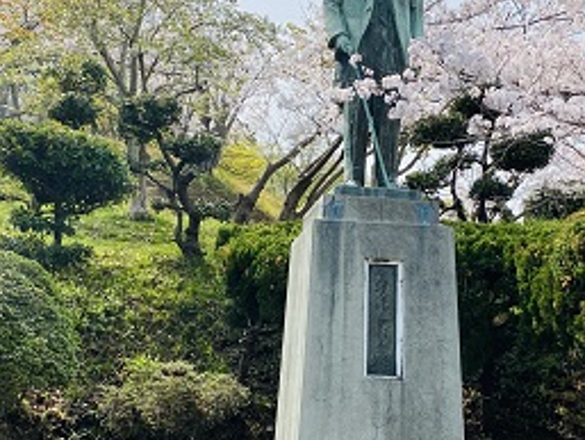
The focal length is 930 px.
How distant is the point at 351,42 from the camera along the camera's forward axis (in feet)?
28.3

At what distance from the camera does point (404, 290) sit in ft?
26.1

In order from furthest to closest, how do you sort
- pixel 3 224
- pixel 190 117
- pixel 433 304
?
pixel 190 117 > pixel 3 224 > pixel 433 304

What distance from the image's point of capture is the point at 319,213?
323 inches

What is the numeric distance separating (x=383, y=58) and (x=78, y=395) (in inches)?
206

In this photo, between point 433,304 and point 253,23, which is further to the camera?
point 253,23

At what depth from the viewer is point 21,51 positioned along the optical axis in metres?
20.3

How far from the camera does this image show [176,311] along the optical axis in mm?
13651

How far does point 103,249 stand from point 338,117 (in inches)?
195

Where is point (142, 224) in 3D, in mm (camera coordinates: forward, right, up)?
(19700, -3102, -102)

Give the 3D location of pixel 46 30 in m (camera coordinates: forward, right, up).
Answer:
(21.06, -5.36, 4.14)

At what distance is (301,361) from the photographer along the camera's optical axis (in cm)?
775

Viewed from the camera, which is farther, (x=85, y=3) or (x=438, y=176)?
(x=85, y=3)

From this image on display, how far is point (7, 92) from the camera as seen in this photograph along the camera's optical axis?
3180cm

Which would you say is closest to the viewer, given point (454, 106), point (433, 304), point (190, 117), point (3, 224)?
point (433, 304)

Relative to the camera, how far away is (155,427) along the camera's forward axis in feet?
32.6

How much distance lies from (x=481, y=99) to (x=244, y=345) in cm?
535

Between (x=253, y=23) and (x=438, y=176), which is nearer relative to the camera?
(x=438, y=176)

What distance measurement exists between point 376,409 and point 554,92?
22.2ft

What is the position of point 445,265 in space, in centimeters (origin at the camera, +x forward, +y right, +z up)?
(815, 135, -40)

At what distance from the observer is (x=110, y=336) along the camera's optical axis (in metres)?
12.9

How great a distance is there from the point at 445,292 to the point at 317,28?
37.6ft

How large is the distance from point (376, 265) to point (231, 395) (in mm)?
2839
